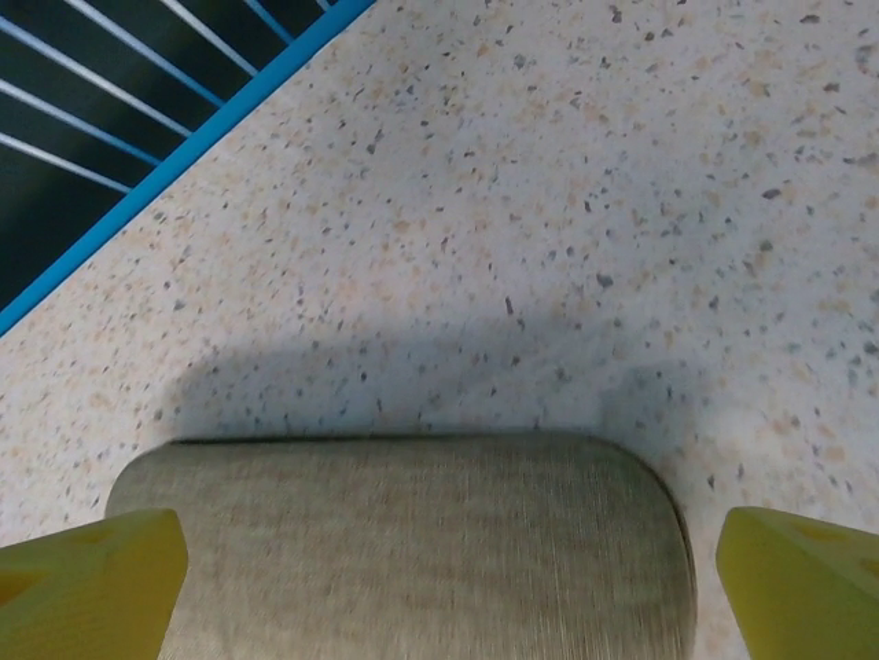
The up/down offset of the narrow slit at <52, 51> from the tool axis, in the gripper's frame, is 8 centimeters up.
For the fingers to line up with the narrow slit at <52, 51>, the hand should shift 13 centimeters to the left.
